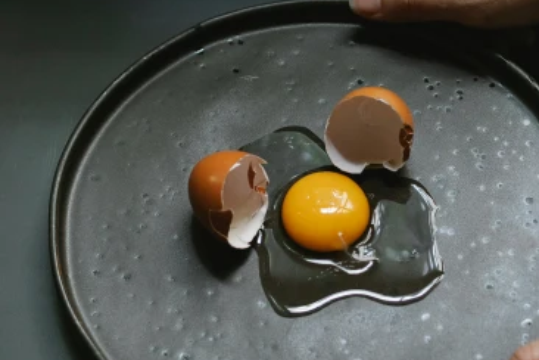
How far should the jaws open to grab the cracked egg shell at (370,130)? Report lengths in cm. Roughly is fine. 4 centimeters
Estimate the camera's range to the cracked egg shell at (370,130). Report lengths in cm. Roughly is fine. 77 centimeters
